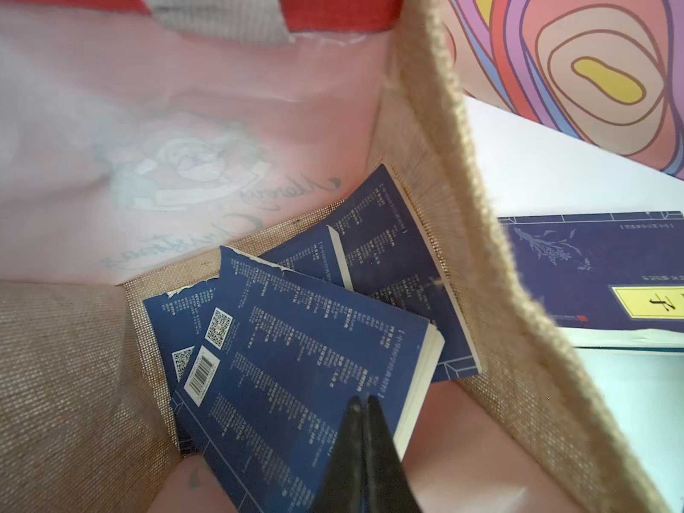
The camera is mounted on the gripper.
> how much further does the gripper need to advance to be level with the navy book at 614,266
17.1 cm
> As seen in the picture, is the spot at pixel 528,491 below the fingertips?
yes
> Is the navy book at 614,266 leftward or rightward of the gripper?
right
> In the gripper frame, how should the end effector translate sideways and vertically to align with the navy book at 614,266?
23.7 cm to the right, then 4.4 cm down
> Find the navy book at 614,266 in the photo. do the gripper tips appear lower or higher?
lower
